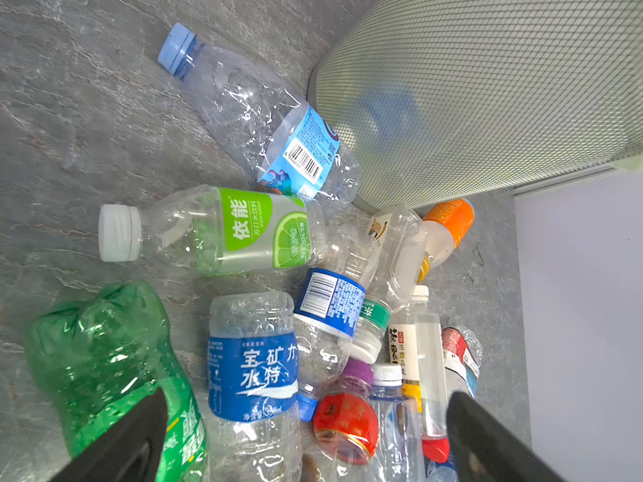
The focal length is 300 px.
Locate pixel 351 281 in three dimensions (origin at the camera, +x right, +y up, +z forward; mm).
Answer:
(24, -33, 261)

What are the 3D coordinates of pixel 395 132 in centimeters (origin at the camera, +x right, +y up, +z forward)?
(6.8, 9.5, 28.7)

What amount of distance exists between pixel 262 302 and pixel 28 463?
0.149 meters

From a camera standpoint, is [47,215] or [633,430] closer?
[47,215]

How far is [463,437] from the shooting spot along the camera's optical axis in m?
0.087

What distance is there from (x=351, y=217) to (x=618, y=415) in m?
0.661

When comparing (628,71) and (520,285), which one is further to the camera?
(520,285)

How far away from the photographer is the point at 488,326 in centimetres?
58.7

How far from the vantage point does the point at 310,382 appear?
0.799 ft

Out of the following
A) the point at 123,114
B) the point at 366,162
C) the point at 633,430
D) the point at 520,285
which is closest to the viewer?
the point at 123,114

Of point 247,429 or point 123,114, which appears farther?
point 123,114

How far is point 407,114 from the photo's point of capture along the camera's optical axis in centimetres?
27.3

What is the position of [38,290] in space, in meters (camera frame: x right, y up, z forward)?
(-0.169, -0.028, 0.165)

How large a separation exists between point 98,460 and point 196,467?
0.421 ft

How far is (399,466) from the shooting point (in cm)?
28.3

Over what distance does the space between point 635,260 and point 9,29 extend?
3.300ft

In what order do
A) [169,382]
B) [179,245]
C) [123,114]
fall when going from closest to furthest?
1. [169,382]
2. [179,245]
3. [123,114]

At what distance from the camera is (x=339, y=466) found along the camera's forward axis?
25.5 cm

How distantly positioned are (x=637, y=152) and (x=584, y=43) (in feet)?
0.282

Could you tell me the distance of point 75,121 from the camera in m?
0.192

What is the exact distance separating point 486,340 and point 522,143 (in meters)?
0.432

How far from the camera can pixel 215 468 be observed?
18.2 cm

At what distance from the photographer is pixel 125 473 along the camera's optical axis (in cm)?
7.4
